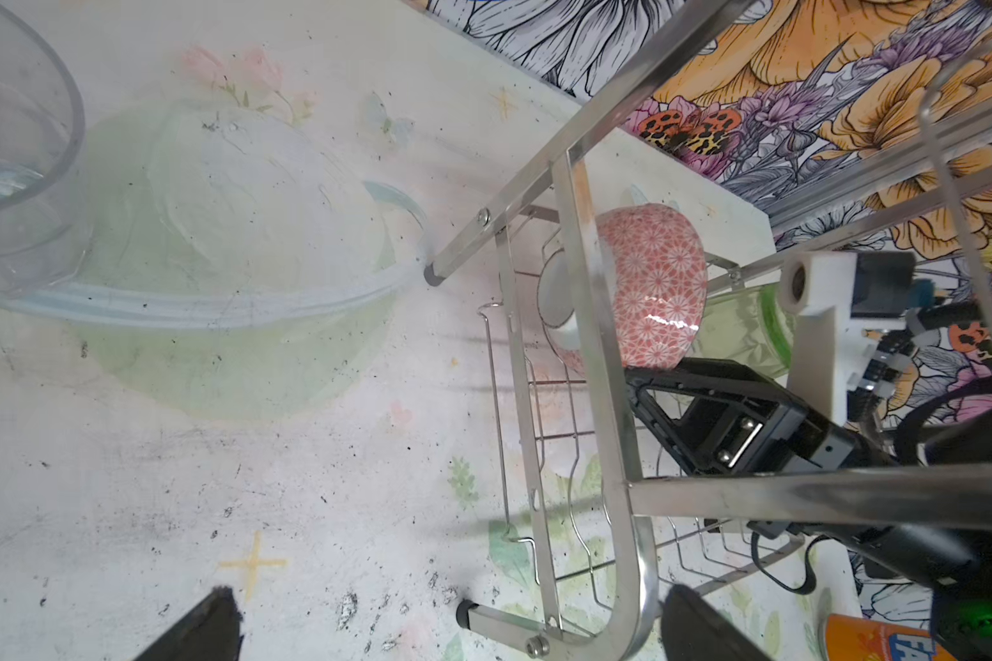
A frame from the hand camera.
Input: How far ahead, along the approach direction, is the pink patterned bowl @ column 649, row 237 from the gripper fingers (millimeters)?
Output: 184 millimeters or so.
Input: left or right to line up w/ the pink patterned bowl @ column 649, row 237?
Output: My answer: right.
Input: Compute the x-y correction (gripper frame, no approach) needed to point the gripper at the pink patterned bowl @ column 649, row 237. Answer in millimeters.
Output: It's 113 millimeters right and 41 millimeters up in the gripper's frame.
